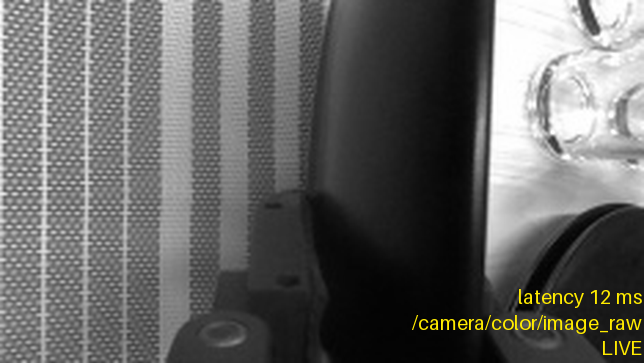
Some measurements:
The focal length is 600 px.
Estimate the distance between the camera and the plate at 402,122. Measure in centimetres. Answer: 7.9
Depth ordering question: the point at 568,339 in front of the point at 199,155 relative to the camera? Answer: yes
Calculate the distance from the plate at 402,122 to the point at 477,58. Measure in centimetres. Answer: 1.3
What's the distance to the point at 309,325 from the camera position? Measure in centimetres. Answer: 8.1
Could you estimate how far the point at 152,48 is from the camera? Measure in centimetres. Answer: 20.1
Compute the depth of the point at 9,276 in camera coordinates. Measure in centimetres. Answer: 17.3
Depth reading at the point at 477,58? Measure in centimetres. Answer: 7.0
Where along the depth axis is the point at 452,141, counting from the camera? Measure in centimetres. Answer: 7.1
